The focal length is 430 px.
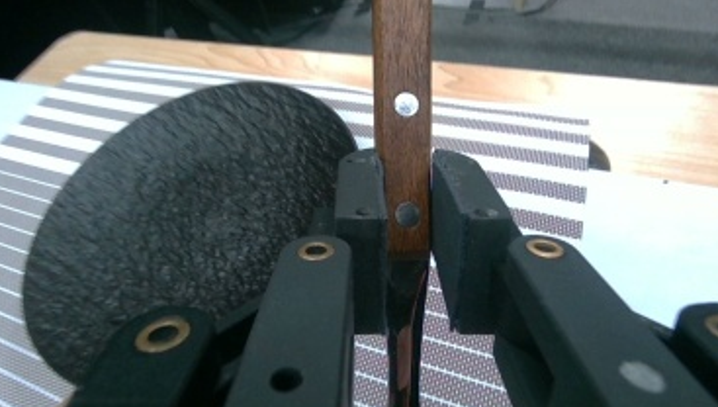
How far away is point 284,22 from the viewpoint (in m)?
1.488

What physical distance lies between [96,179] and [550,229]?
0.951 ft

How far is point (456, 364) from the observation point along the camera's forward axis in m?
0.199

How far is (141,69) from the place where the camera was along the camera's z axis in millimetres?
406

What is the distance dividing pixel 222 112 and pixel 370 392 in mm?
210

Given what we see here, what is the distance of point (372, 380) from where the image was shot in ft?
0.668

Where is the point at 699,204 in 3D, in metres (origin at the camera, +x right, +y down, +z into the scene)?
(0.180, 0.001, 0.216)

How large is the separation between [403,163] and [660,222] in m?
0.191

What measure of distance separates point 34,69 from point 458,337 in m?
0.519

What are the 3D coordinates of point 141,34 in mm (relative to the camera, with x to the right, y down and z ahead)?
(-645, -504, 1274)

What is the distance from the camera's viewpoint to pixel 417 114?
93mm

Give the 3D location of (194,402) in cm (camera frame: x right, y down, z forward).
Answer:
(-2.0, 2.4, 5.3)

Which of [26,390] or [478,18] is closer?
[26,390]

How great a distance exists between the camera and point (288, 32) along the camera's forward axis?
151.8 cm

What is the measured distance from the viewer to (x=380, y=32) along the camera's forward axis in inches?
3.72

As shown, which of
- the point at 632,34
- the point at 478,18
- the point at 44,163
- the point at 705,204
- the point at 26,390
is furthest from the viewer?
the point at 478,18

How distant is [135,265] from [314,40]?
1377 millimetres

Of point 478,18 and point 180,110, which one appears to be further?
point 478,18

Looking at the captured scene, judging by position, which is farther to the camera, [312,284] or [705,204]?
[705,204]

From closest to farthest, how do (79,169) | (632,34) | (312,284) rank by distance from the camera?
1. (312,284)
2. (79,169)
3. (632,34)

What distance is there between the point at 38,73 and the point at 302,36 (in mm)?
1158

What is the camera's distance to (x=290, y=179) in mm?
267

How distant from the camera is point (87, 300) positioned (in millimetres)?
247
